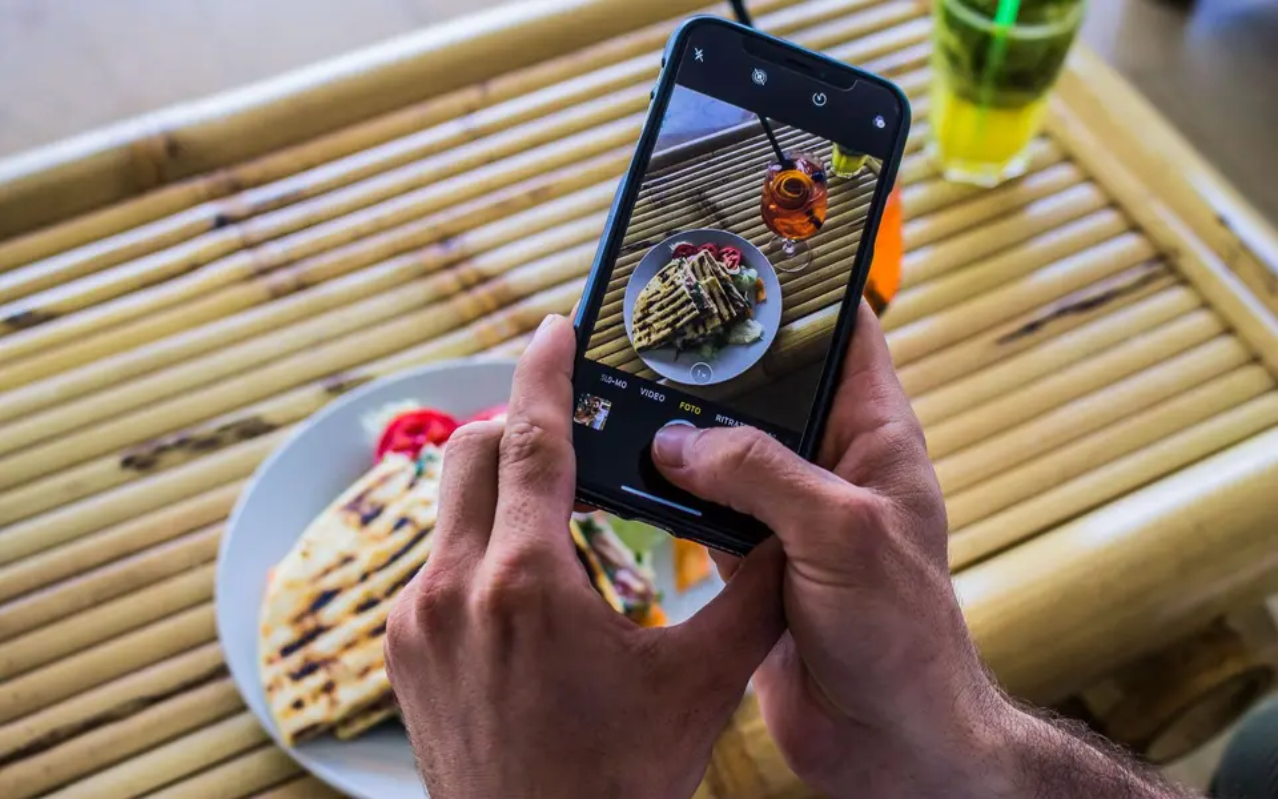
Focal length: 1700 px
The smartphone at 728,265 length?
In the real world, the longest dimension of the smartphone at 728,265 is about 140 millimeters.

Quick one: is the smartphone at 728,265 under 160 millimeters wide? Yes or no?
yes

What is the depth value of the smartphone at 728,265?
The smartphone at 728,265 lies at roughly 479 millimeters from the camera.

